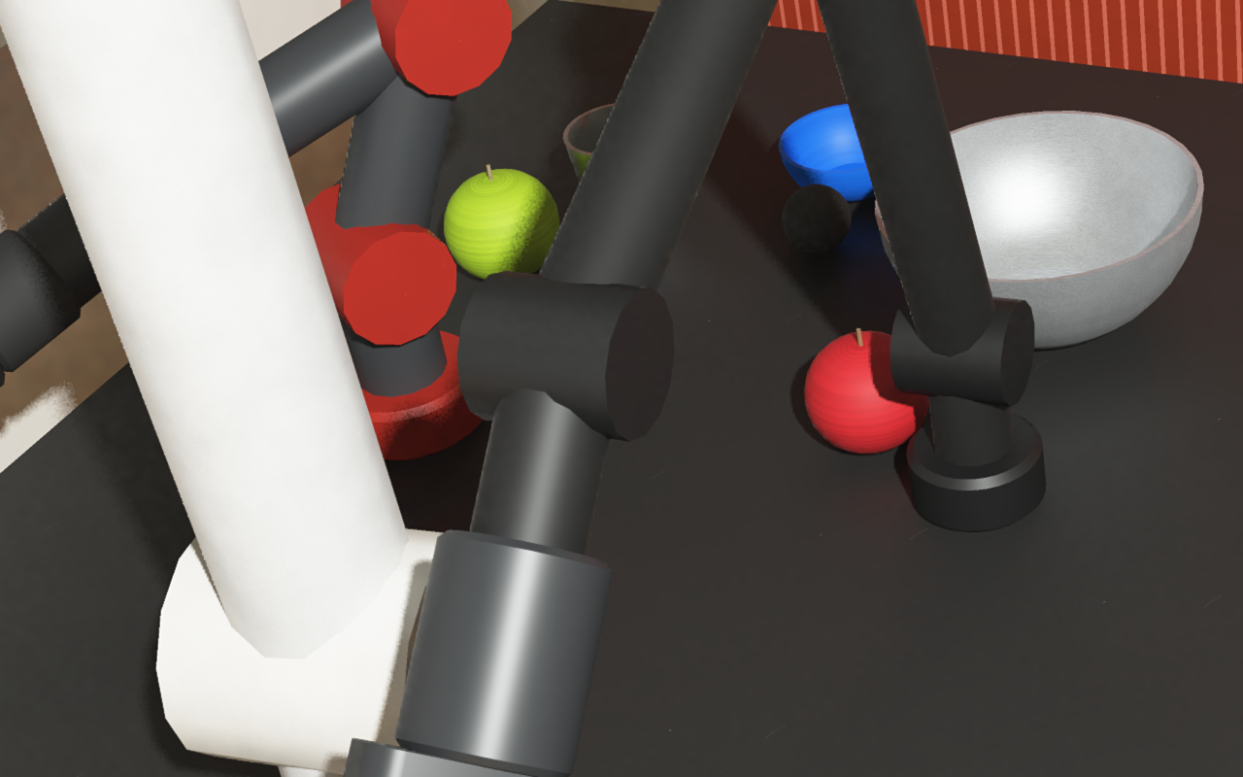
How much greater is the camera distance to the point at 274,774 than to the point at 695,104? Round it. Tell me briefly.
The gap is 0.3 m.
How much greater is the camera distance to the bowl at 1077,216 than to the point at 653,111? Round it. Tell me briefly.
The gap is 0.6 m.
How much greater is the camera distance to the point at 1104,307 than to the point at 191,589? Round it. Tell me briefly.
The gap is 0.3 m.
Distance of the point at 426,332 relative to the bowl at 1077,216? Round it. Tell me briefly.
Estimated: 0.4 m.
